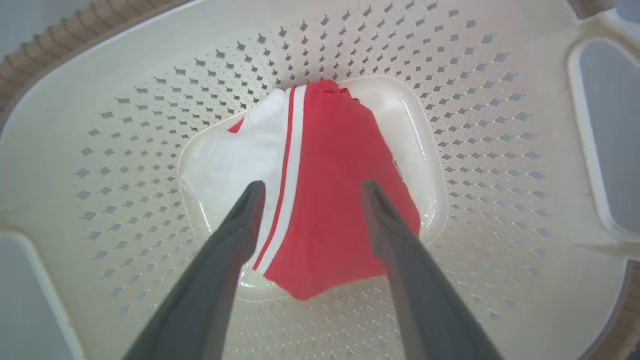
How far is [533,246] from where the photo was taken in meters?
0.17

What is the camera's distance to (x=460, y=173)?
23.3 cm

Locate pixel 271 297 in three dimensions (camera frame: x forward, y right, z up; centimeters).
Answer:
(25.0, -4.7, -12.6)

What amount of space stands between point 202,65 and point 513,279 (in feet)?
0.85

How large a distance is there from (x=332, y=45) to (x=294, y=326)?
0.748 ft

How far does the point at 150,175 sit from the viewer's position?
0.18 meters

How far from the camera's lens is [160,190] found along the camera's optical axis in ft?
0.62

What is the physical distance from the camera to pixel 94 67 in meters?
0.11

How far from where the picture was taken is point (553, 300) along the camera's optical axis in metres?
0.15

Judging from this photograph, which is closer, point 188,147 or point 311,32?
point 311,32

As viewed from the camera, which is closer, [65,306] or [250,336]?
[65,306]

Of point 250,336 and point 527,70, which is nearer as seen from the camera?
point 527,70

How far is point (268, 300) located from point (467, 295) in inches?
7.10

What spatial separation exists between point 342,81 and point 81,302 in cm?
22.7

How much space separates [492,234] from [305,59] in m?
0.21

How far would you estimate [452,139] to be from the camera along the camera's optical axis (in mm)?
233

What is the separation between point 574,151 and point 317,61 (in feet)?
0.56

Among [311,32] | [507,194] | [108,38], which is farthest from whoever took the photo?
[507,194]

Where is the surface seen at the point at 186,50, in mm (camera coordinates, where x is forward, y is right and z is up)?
(128, -69, 66)

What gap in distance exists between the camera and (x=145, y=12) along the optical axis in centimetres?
10.2

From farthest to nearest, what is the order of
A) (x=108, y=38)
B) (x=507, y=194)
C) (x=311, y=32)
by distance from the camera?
1. (x=507, y=194)
2. (x=311, y=32)
3. (x=108, y=38)

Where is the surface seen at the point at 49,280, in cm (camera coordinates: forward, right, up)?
(11.3, -13.1, -5.2)

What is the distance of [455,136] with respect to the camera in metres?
0.23
